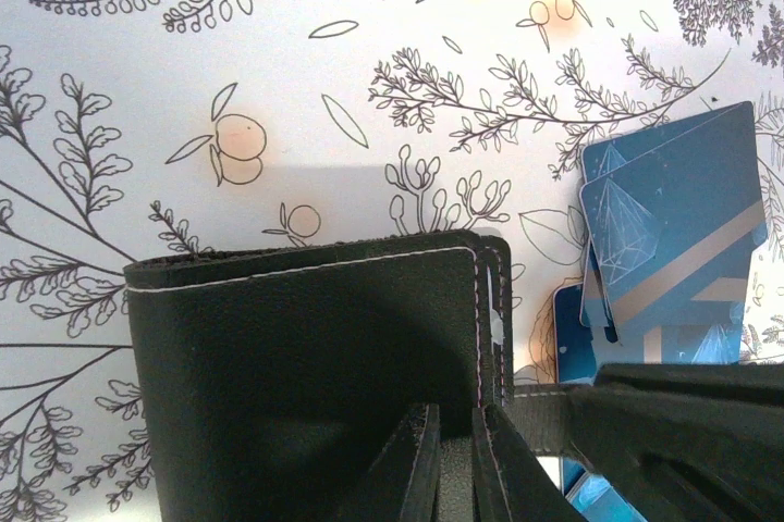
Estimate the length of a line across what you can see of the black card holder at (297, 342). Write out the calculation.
True span ≈ 7.3 cm
Edges: (146, 403), (512, 371)
Span in pixels = √((512 - 146)² + (403 - 371)²) = 367 px
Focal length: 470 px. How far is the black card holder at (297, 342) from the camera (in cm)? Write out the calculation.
Distance from the camera = focal length × true span / span in pixels = 470 × 7.3 / 367 = 9.3 cm
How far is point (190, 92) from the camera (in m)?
0.09
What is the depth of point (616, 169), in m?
0.14
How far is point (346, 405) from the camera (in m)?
0.09
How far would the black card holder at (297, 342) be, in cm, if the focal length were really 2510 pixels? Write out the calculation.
Distance from the camera = focal length × true span / span in pixels = 2510 × 7.3 / 367 = 49.9 cm
